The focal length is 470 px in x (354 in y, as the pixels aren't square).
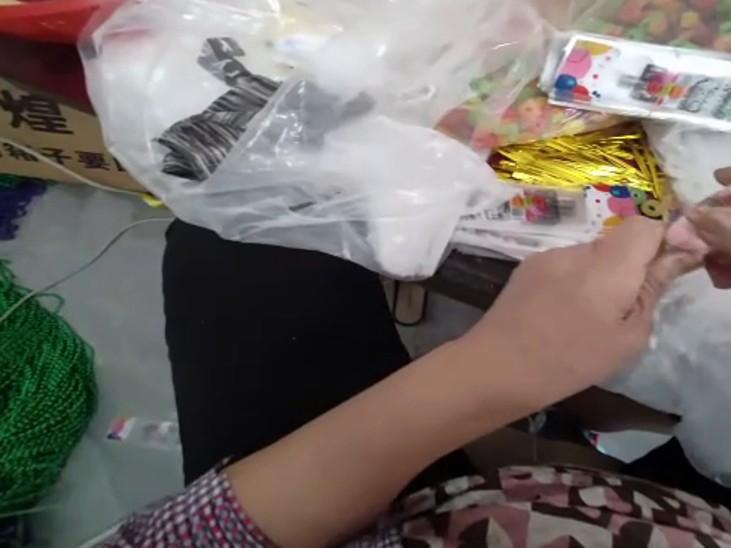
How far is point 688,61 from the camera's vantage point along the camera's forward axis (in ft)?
0.837

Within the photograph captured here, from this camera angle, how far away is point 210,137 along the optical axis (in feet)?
0.970

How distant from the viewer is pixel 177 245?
1.021 feet

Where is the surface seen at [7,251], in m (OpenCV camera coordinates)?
(-0.743, -0.078, 1.126)

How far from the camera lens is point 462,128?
312mm

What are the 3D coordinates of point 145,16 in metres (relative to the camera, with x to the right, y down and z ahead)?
(-0.123, -0.185, 0.241)

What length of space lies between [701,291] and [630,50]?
0.214 meters

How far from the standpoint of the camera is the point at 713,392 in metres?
0.287

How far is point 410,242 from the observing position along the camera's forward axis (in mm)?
289

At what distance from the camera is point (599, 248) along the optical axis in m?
0.196

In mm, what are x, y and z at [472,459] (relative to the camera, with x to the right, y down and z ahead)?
(93, 198, 438)

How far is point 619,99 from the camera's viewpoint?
0.283 metres

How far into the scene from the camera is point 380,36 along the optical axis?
0.279 m
